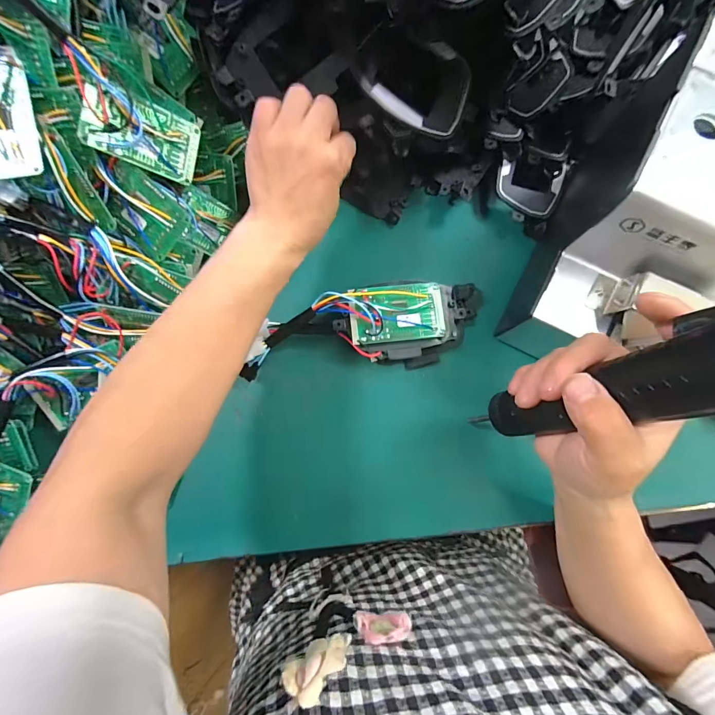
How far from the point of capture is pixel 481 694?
0.194 m

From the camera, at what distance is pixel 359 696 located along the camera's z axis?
18.3 cm

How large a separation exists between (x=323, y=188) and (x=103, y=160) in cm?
17.3

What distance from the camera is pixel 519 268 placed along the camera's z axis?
326 millimetres

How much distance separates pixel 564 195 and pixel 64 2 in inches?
15.93

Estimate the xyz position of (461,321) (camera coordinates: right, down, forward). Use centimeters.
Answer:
(9.5, -3.3, 32.1)

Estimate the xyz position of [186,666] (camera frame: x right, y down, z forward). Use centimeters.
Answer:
(-22.3, 40.4, 46.2)

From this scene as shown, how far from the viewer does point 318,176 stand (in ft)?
0.802

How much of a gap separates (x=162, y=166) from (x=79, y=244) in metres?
0.088

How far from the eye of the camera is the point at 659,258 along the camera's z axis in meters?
0.221

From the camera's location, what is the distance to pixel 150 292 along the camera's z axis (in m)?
0.293

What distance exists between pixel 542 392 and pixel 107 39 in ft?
1.365

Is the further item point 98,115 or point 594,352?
point 98,115

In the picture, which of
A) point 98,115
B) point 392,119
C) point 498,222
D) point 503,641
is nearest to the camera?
point 503,641

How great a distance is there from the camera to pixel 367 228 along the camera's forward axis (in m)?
0.331

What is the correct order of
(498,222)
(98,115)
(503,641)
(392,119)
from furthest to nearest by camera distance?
(498,222) → (392,119) → (98,115) → (503,641)

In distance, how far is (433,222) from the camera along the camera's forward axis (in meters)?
0.334

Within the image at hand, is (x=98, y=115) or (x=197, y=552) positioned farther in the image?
(x=197, y=552)

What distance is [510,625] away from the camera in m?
0.241

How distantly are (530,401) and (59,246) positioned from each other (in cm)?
35.0

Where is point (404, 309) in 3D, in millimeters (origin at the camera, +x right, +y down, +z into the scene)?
(40, -41, 305)

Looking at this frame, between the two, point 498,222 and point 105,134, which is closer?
point 105,134

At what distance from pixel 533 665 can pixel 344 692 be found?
115 mm
